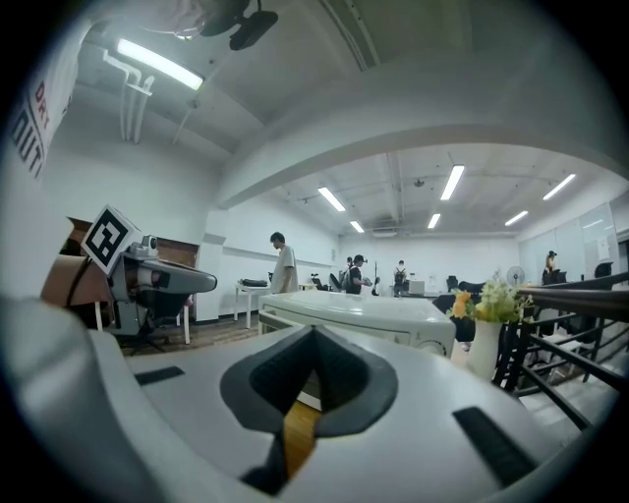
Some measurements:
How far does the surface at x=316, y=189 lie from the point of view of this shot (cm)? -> ~375.6 centimeters.
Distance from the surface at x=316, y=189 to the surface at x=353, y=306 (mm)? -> ~3888 millimeters.
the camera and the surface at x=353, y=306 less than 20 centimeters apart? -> Nope.
